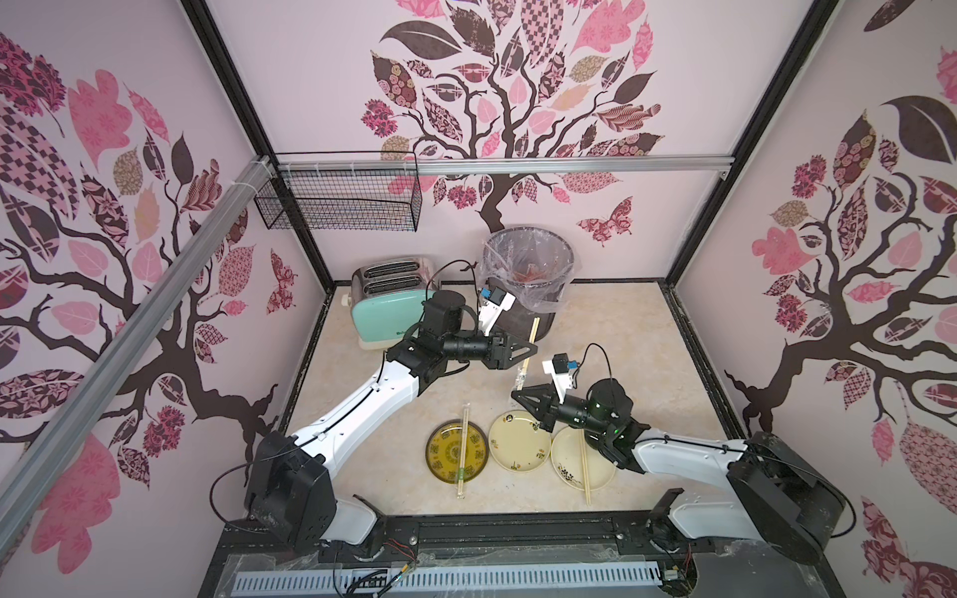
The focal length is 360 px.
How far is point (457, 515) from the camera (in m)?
0.790
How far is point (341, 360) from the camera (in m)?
1.039
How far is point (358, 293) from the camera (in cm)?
96.8
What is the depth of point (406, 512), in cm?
79.1
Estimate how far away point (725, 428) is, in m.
0.936
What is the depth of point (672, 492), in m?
0.691
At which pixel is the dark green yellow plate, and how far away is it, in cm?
(444, 444), 88.3 cm
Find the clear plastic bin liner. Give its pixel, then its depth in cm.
(536, 264), 107.0 cm
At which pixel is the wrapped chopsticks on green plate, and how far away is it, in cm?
(465, 429), 88.3 cm
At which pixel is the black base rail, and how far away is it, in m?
(501, 534), 0.766 m
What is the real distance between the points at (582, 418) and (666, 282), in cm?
79.1
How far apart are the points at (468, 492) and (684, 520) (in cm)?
43.1
